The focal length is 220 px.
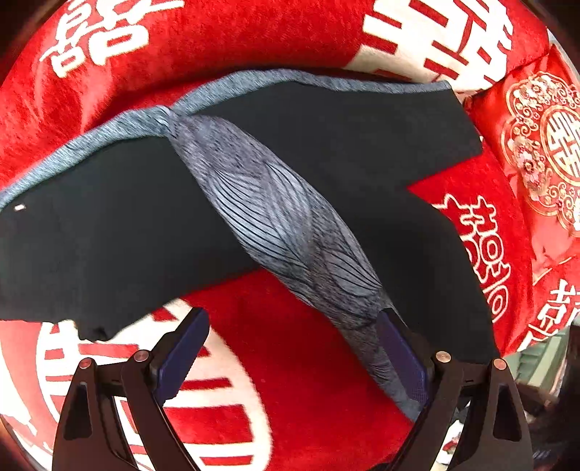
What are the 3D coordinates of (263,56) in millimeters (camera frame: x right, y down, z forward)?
(-30, -206, 177)

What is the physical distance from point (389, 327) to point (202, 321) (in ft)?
0.292

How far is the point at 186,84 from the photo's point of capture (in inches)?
7.16

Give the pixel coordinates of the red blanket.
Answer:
[297, 380]

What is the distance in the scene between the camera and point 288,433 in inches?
3.84

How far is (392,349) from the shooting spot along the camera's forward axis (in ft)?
0.276

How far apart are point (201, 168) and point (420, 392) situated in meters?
0.170

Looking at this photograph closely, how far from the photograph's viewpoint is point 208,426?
9.1cm

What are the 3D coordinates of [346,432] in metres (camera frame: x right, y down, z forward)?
(0.036, 0.119, 0.101)

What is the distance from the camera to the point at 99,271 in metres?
0.112

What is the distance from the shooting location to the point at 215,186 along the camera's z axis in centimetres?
13.4

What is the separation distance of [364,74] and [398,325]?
0.310 meters

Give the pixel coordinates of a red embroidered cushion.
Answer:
[540,152]

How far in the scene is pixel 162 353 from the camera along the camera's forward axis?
67 millimetres

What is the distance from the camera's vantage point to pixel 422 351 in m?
0.068

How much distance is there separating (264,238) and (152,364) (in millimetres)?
91
